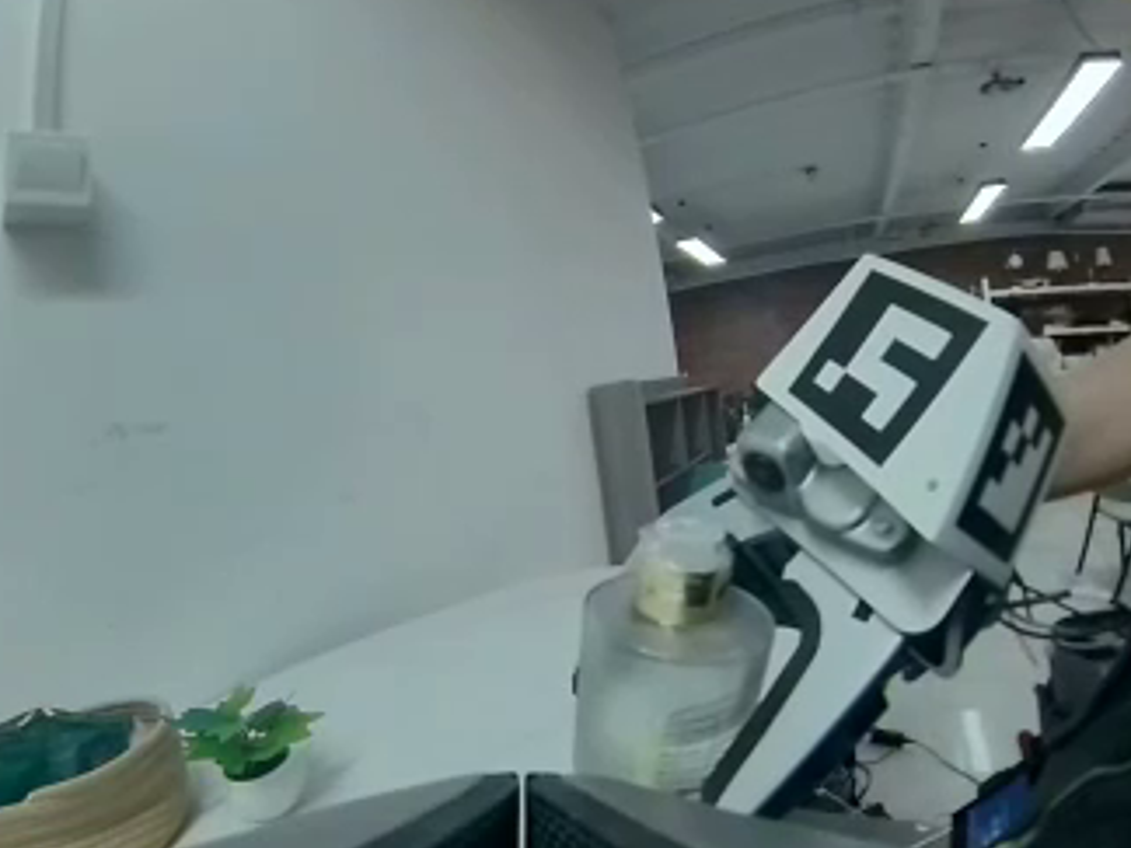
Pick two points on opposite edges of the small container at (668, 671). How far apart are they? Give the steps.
Physical size ≈ 6.2 cm
Edges: (579, 642), (766, 665)
Apparent size = √((766 − 579)² + (665 − 642)²) = 188 px
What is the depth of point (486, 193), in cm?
103.0
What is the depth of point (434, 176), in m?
0.896
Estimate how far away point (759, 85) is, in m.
2.402
